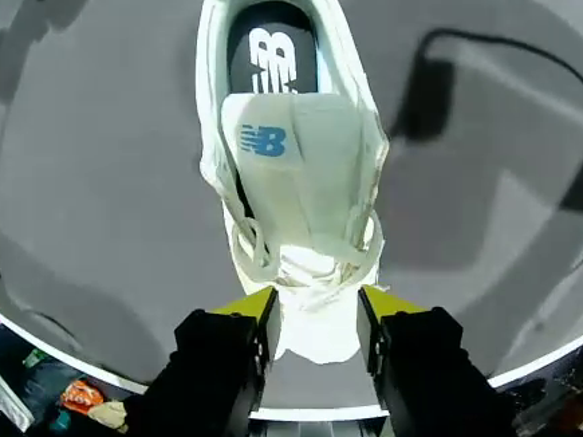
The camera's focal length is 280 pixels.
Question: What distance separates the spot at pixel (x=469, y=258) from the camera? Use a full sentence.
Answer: Relative to the camera, the spot at pixel (x=469, y=258) sits at a depth of 23.3 cm.

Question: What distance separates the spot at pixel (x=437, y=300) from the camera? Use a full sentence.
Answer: Relative to the camera, the spot at pixel (x=437, y=300) sits at a depth of 24.7 cm.

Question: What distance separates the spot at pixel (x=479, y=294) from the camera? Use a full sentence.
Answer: Relative to the camera, the spot at pixel (x=479, y=294) sits at a depth of 24.4 cm.

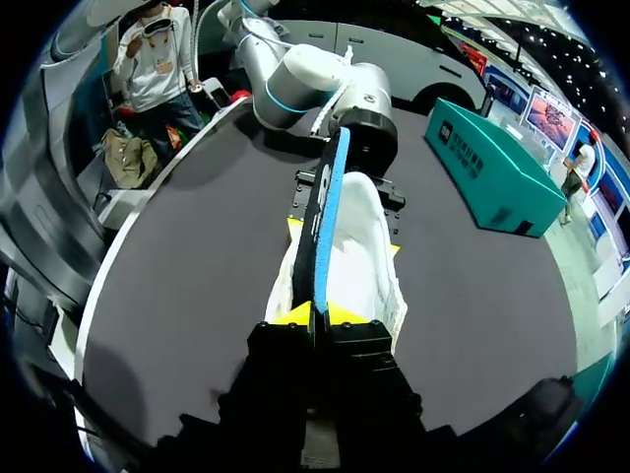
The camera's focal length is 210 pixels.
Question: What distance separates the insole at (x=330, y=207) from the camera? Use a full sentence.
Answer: Relative to the camera, the insole at (x=330, y=207) sits at a depth of 12.3 cm.

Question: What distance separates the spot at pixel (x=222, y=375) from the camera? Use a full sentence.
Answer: Relative to the camera, the spot at pixel (x=222, y=375) sits at a depth of 15.0 cm.

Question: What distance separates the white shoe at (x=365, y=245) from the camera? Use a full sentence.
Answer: Relative to the camera, the white shoe at (x=365, y=245) sits at a depth of 17.6 cm.

